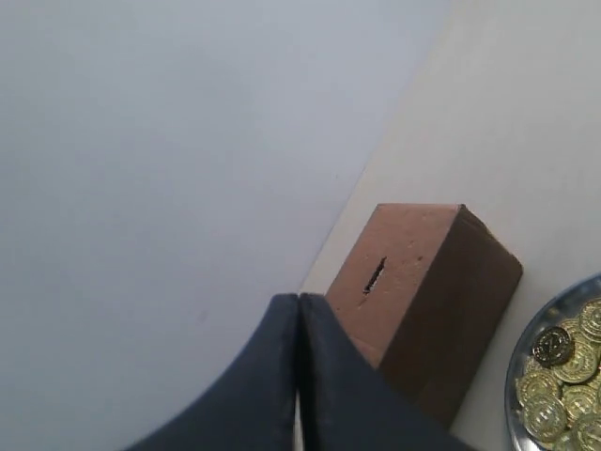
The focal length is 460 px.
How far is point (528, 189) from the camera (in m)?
0.524
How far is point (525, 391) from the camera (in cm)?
37.7
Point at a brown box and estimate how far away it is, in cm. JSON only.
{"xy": [423, 288], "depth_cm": 40.8}
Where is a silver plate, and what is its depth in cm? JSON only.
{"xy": [566, 304], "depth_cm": 39.5}
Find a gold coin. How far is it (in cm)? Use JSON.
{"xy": [537, 382], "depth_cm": 37.4}
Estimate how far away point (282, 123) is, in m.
0.795
